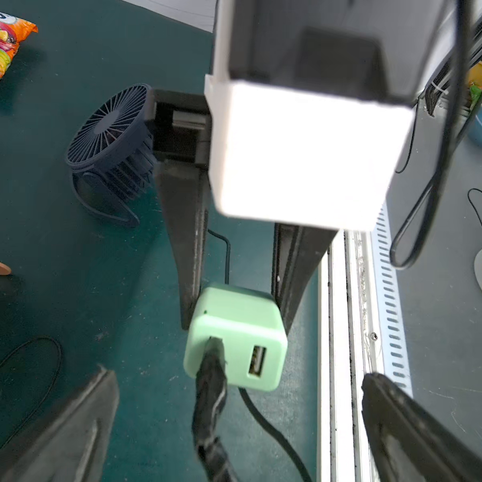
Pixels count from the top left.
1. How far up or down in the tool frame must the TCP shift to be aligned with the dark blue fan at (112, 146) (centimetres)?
Up 4 cm.
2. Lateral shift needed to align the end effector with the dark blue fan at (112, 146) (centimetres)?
Left 13 cm.
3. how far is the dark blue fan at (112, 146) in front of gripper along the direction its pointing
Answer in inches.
9 in.
